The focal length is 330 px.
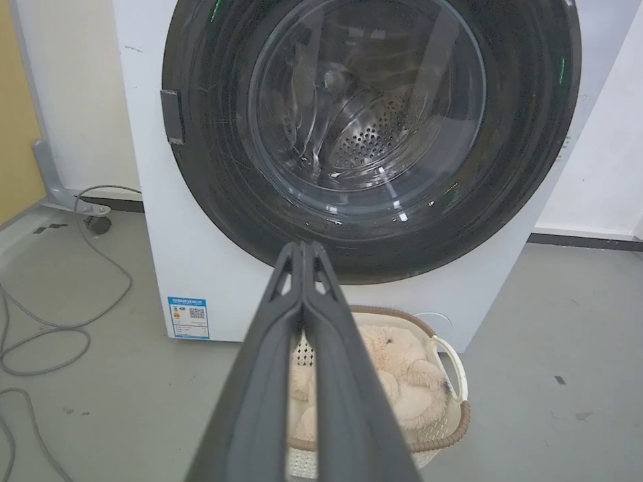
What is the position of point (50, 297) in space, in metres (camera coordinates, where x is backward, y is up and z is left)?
(-0.741, -0.135, 0.640)

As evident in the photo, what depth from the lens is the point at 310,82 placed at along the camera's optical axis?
1.429 ft

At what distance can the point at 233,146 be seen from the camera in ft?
1.403

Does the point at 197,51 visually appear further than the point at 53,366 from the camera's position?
No

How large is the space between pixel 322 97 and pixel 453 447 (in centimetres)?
60.9

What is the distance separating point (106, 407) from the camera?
0.551 metres

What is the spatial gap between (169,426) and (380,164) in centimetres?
55.0

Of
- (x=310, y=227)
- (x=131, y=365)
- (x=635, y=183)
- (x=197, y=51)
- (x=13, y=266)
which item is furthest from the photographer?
(x=635, y=183)

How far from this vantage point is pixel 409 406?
0.496 meters

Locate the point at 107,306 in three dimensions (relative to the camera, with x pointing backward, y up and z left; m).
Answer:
(-0.736, -0.153, 0.493)

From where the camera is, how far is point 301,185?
506 mm

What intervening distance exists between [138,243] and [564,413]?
3.644ft

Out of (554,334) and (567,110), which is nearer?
(567,110)

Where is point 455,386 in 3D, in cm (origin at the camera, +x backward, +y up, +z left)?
(-66.9, -29.3, -26.9)

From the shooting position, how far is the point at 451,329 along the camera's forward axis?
2.144 feet

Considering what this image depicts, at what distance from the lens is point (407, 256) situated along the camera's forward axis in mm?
504

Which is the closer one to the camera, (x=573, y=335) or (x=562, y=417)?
(x=562, y=417)

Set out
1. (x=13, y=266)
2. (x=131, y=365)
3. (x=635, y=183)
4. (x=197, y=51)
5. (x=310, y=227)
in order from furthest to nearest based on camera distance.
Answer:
(x=635, y=183) → (x=13, y=266) → (x=131, y=365) → (x=310, y=227) → (x=197, y=51)

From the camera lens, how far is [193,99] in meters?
0.374

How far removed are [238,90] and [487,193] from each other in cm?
35.7

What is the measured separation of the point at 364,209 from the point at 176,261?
320mm

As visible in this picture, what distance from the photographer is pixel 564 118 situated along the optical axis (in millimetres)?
386

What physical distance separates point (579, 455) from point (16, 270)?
129.9 cm
